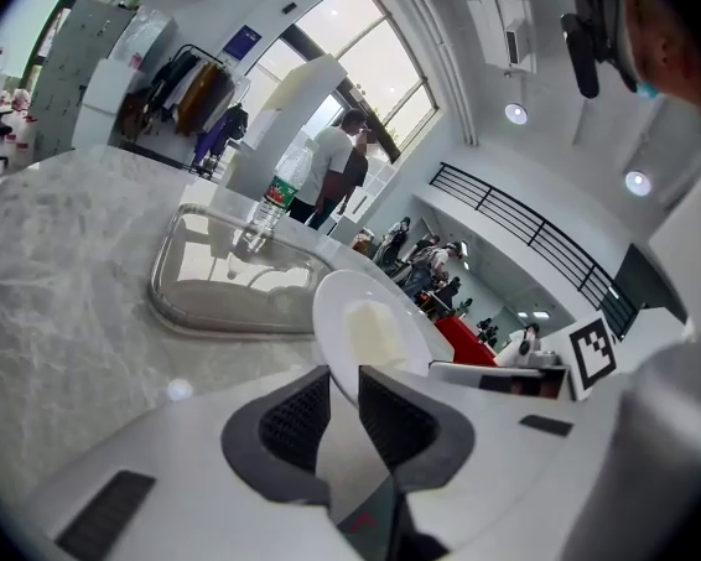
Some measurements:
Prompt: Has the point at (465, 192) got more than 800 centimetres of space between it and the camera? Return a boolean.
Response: false

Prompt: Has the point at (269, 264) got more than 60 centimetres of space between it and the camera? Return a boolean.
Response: false

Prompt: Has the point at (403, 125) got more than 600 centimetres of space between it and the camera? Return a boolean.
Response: false

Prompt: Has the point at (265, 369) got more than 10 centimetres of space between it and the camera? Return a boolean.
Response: true

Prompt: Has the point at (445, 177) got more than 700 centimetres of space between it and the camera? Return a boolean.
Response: false

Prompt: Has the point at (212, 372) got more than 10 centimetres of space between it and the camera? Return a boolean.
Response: true

